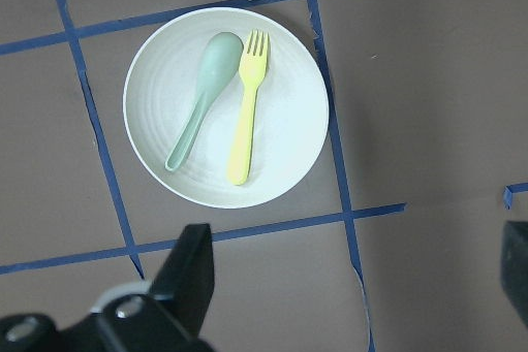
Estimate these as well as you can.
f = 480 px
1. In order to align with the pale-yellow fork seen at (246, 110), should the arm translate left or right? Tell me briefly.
left
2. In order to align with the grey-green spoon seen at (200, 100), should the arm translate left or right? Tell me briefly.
left
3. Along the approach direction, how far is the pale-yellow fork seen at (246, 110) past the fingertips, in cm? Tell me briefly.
Approx. 32 cm.
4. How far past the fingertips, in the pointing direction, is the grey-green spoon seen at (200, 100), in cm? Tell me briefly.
32 cm from the fingertips.
